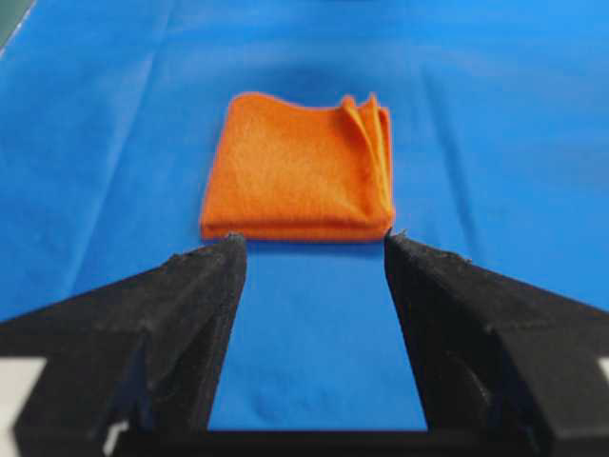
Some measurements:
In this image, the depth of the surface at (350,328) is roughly 15.3in.
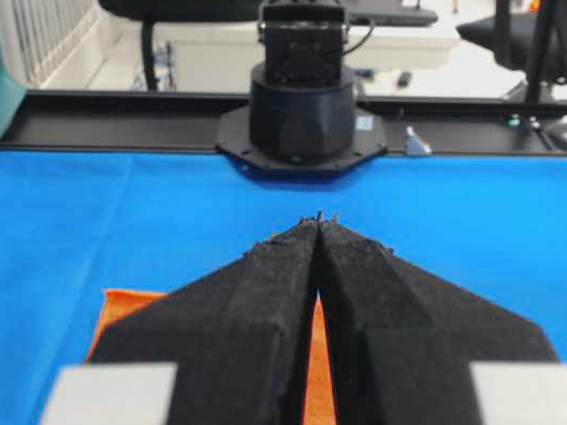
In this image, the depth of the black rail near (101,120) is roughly 36.9in.
